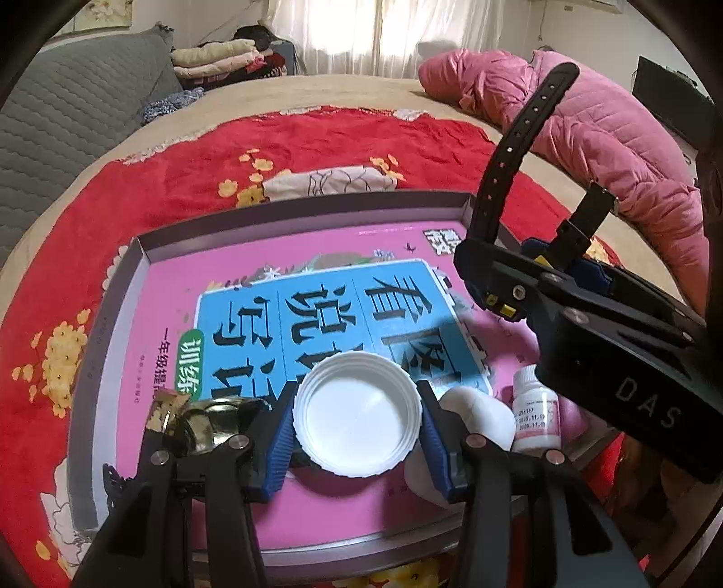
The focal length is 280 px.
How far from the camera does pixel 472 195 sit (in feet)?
0.711

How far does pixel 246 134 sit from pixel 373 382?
0.448 meters

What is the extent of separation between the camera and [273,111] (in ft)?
1.635

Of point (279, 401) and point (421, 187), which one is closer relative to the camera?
point (279, 401)

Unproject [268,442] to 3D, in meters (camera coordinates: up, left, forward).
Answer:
(-0.039, 0.028, 0.076)

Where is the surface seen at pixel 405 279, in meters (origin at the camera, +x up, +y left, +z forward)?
(0.025, -0.032, 0.188)

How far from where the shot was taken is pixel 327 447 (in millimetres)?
96

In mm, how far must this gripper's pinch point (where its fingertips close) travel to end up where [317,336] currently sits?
42

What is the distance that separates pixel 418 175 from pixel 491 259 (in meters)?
0.260

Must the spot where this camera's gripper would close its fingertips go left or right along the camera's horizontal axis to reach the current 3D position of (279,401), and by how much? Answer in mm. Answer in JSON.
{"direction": "left", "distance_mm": 30}

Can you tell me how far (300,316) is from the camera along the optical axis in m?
0.165

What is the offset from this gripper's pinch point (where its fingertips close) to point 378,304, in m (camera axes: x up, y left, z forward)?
(0.042, -0.013, 0.043)

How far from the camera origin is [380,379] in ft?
0.361

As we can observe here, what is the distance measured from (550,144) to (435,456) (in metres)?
0.732

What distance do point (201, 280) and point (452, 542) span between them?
21.8 cm

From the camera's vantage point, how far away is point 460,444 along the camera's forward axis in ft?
0.239

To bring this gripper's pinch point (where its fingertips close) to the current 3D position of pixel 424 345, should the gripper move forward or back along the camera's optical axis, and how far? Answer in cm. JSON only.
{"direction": "forward", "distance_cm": 2.7}

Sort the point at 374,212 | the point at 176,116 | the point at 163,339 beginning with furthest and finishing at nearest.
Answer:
the point at 176,116
the point at 374,212
the point at 163,339

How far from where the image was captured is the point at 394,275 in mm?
190

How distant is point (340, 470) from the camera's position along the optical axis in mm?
88

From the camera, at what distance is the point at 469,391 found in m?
0.121

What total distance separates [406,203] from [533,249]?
0.117 meters

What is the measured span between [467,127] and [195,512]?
25.93 inches

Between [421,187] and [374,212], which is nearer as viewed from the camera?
[374,212]

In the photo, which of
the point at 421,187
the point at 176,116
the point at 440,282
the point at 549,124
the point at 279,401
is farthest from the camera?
the point at 176,116

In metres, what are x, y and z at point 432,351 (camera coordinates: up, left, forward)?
(-0.020, -0.043, 0.156)
